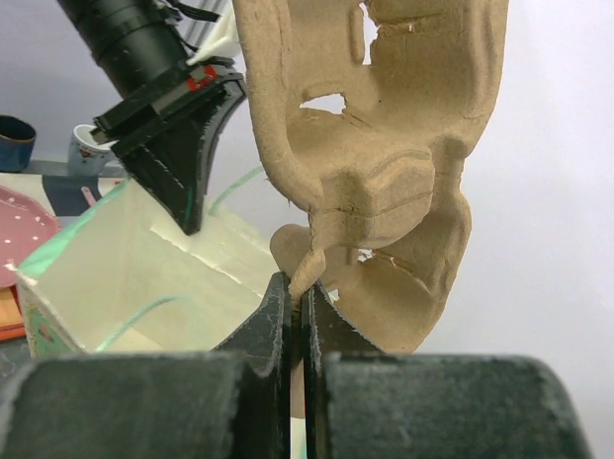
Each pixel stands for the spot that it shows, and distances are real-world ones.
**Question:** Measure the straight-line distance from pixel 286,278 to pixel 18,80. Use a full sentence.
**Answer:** The distance separating pixel 286,278 and pixel 18,80 is roughly 74.2 centimeters.

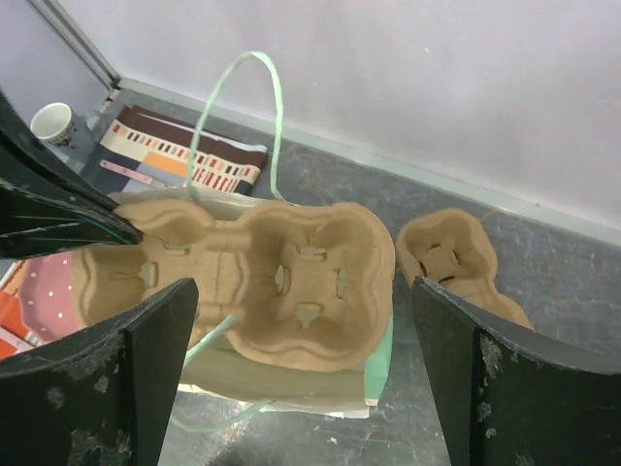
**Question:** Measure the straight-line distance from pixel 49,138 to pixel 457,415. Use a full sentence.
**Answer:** The distance separating pixel 49,138 and pixel 457,415 is roughly 67.3 centimeters.

